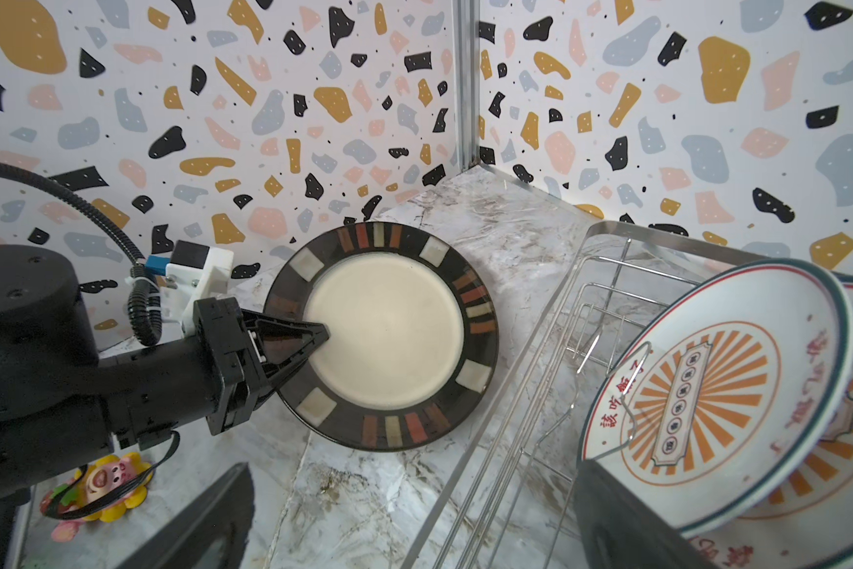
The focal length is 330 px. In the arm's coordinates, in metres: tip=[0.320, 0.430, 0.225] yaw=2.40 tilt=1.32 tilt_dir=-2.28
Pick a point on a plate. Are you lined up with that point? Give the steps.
Plate: at (391, 384)
Going straight down, the gripper lands: below the image
Offset right in the image: about -0.040 m
Offset up in the image: about 0.142 m
Image right, in the arm's axes = (cos(yaw), sin(yaw)) = (cos(2.40), sin(2.40)) = (-0.737, 0.675)
Image up, in the arm's axes = (-sin(yaw), cos(yaw)) = (-0.675, -0.737)
Move = offset right * image right + offset up * image up = -0.040 * (-0.737, 0.675) + 0.142 * (-0.675, -0.737) = (-0.066, -0.132) m
Target = tip + move = (0.320, 0.430) + (-0.066, -0.132) = (0.254, 0.298) m
Distance to move = sqrt((-0.066)^2 + (-0.132)^2) = 0.148 m
Lined up (within 0.02 m)? 0.148 >= 0.02, so no
